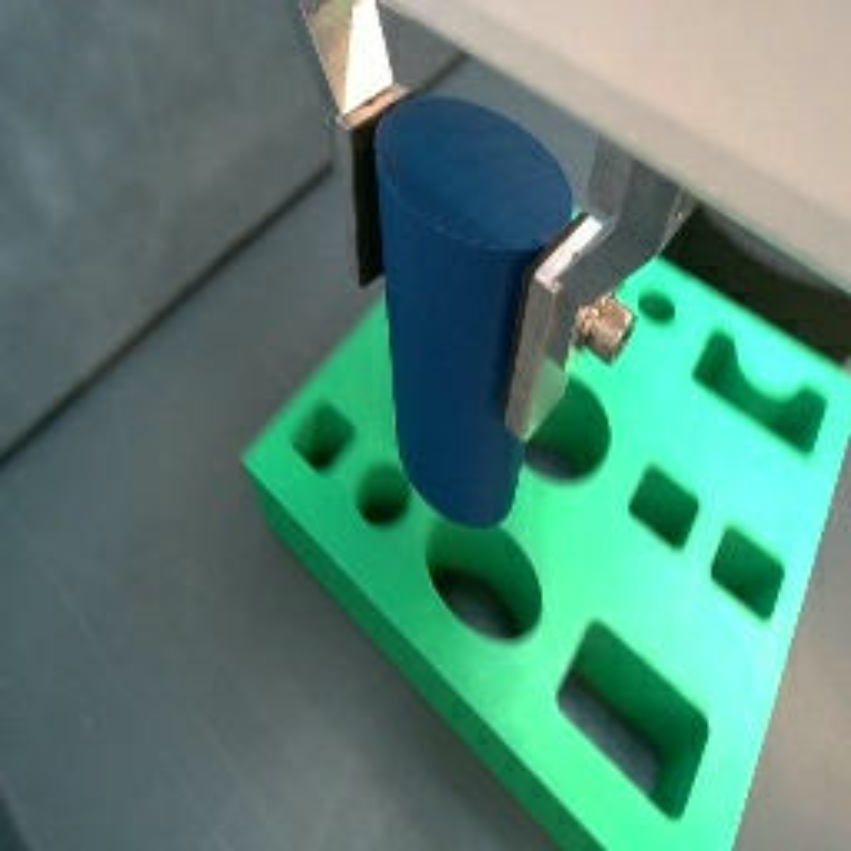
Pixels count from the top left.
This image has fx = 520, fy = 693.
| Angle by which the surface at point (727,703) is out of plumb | 89° |
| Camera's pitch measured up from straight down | 36° |
